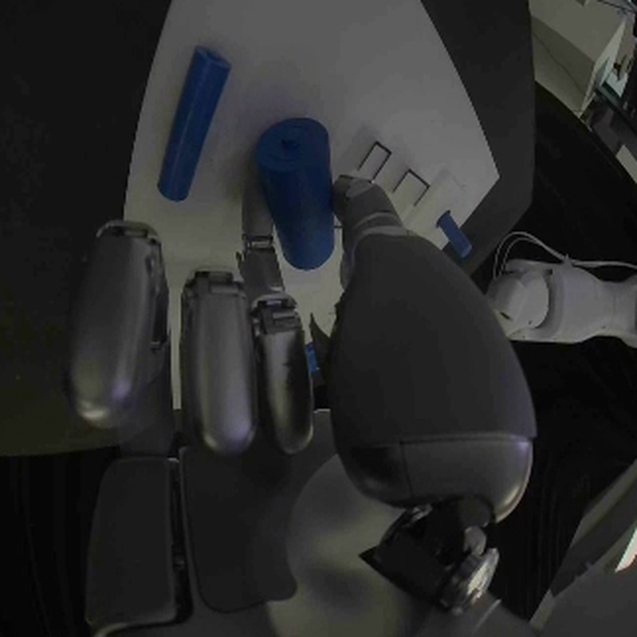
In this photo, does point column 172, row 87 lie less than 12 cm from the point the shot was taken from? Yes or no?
yes
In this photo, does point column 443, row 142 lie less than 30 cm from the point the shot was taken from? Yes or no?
yes
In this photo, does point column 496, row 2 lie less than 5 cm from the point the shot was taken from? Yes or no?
no
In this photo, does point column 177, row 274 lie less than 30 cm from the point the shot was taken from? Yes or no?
yes
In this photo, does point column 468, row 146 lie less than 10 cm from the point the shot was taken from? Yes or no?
no
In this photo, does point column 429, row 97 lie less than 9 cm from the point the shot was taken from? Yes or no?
no
